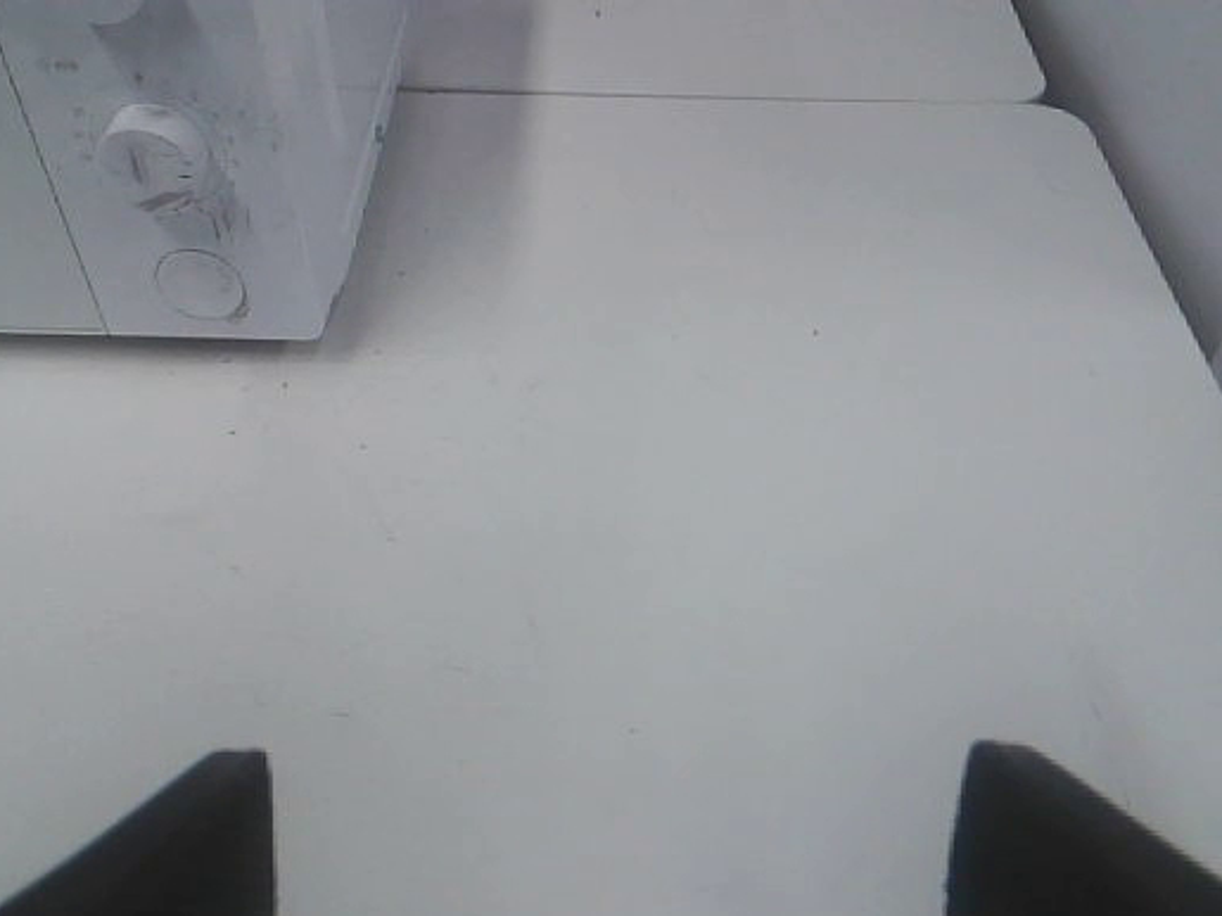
I'd like the distance from the camera to the microwave. Answer in centimeters. Just the number. Answer: 45.2
Width across the round button near [200, 283], please. Answer in centimeters. Just the number. Answer: 3.6
Determine the distance from the round button near [200, 283] to the microwave near [96, 167]. Answer in centimeters. Just the number. Answer: 5.9
